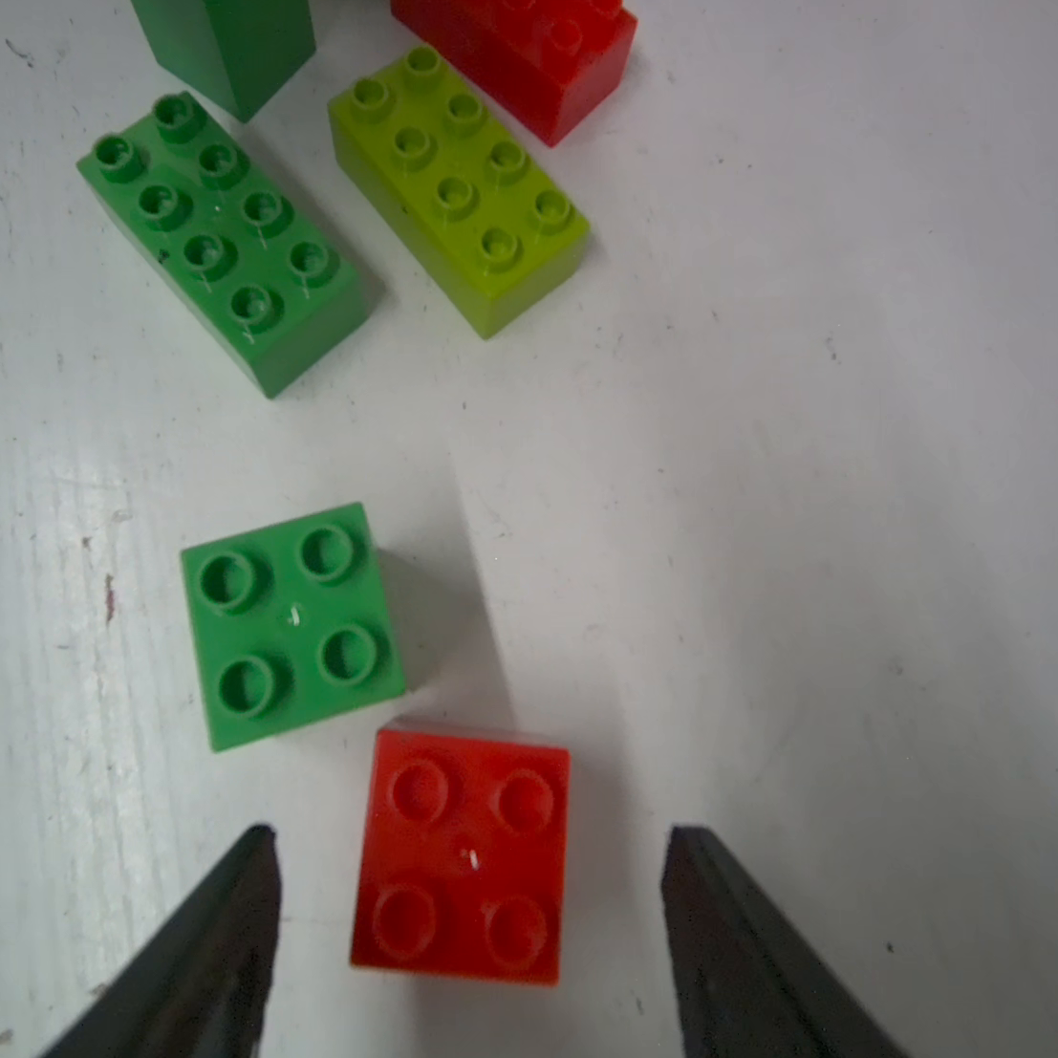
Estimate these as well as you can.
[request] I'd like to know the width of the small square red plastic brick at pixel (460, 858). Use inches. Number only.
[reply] 1.4
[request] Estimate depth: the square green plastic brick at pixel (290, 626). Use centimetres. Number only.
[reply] 10.7
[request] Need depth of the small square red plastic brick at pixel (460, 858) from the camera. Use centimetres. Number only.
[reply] 11.2
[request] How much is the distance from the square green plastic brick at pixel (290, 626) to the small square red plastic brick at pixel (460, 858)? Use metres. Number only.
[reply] 0.048
